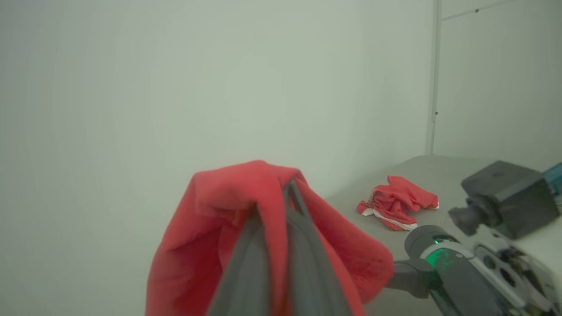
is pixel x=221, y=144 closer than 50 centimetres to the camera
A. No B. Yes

A. No

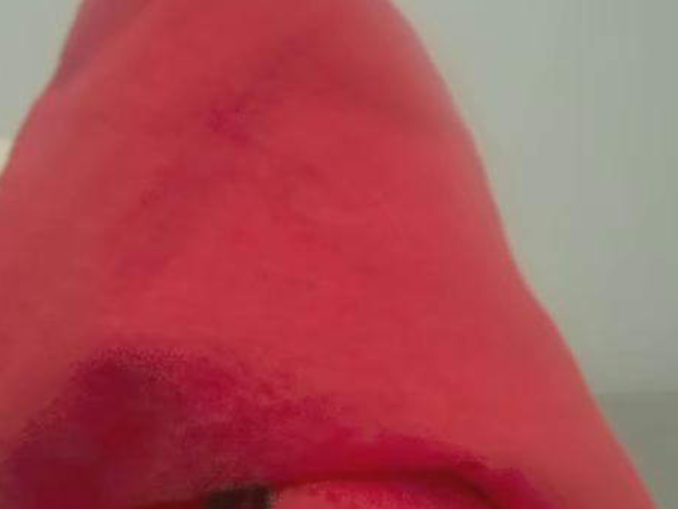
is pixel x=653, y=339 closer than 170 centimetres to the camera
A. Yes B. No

A. Yes

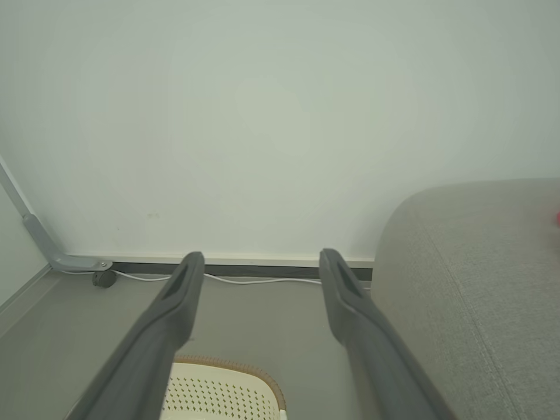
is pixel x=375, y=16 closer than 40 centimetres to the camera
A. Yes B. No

B. No

